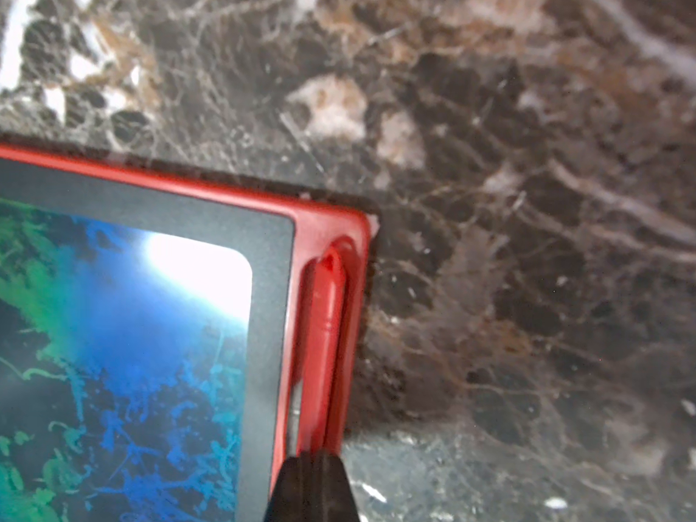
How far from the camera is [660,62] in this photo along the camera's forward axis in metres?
0.070

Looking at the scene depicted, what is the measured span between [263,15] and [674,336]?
0.096m

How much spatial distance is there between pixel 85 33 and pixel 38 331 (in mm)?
74

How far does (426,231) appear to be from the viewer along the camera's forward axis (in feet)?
0.279

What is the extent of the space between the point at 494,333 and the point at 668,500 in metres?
0.050

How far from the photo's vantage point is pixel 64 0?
8.0 cm

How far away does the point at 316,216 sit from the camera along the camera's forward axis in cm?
8.4

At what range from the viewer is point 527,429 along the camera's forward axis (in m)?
0.096

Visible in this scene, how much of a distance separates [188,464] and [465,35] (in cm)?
11.7

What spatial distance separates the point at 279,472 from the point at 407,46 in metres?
0.082

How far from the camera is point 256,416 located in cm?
10.2

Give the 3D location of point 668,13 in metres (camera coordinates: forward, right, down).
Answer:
(0.068, 0.049, -0.036)

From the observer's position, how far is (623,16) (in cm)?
6.9

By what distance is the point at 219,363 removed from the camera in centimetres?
9.9

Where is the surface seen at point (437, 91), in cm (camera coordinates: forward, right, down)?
(7.6, 1.6, -2.9)

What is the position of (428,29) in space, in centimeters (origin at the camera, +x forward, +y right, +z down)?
(7.3, 1.4, -3.8)

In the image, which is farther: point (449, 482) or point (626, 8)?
point (449, 482)

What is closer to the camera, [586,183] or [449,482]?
[586,183]

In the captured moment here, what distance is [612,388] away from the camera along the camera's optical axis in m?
0.090

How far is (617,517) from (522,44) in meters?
0.096
